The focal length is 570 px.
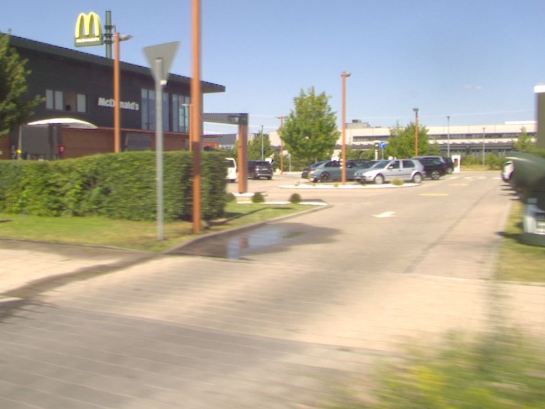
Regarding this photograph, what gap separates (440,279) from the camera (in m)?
7.12

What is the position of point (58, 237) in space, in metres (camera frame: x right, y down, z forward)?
(-3.92, 0.59, 10.04)

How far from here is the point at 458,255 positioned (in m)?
8.71

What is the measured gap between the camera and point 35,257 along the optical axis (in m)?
8.38

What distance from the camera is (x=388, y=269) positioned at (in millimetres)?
7704

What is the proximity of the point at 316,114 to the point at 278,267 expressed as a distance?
77.8 ft

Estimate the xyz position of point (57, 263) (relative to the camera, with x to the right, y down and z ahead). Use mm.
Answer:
(-3128, 828, 8000)

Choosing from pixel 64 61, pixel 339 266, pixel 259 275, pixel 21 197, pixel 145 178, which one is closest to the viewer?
pixel 259 275

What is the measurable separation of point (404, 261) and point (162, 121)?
14.6 ft

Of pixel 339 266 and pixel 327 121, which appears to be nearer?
pixel 339 266

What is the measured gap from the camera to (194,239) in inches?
382

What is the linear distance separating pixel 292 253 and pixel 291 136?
2255cm

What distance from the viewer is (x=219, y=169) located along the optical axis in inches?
515

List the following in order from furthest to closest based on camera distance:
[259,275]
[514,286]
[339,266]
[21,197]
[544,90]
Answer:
1. [544,90]
2. [21,197]
3. [339,266]
4. [259,275]
5. [514,286]

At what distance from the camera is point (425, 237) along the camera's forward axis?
35.2 ft

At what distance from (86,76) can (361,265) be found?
1605 inches

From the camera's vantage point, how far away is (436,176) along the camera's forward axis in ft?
132

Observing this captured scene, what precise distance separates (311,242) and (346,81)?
21.9m

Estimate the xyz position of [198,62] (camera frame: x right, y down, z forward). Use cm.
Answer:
(-146, -266, 1093)

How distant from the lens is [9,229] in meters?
11.2

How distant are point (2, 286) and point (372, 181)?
92.1ft

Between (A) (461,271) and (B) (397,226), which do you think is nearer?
(A) (461,271)

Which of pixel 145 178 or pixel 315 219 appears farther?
pixel 315 219
